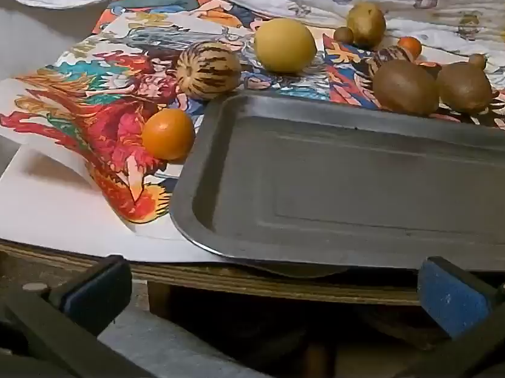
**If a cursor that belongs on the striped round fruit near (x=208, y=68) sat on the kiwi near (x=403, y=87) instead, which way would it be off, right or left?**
Right

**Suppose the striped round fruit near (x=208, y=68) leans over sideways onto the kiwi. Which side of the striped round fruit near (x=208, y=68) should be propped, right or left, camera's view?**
Right

